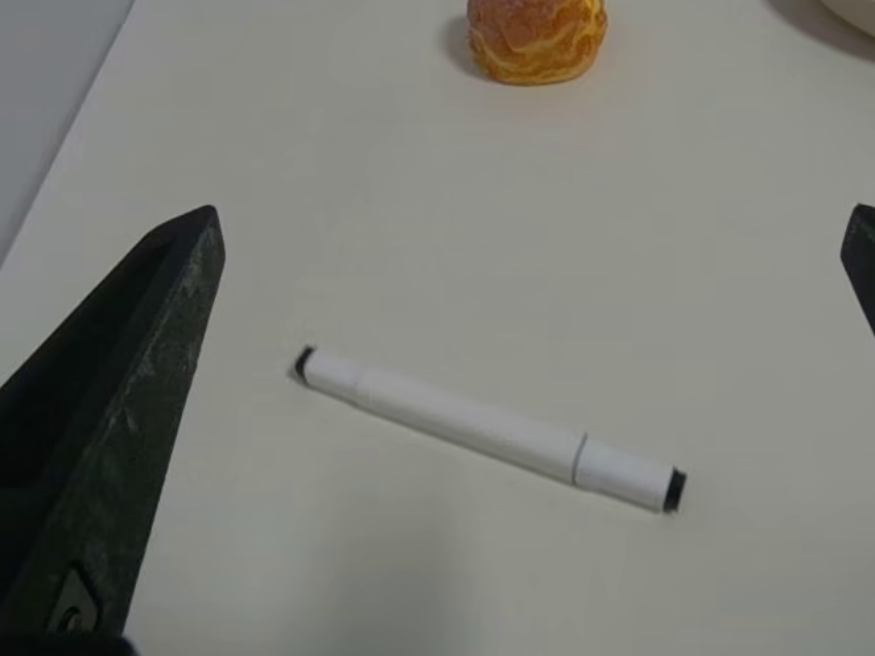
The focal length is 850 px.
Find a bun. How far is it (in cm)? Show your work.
Position in the image: (536, 3)
Edges: (467, 15), (606, 15)
Span in the image = 606 − 467 = 139 px
Real span ≈ 7.2 cm
Distance = focal length × real span / span in the image = 850 × 7.2 / 139 = 44.0 cm
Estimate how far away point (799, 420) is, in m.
0.315
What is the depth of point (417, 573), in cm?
29.2
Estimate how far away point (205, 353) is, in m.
0.358
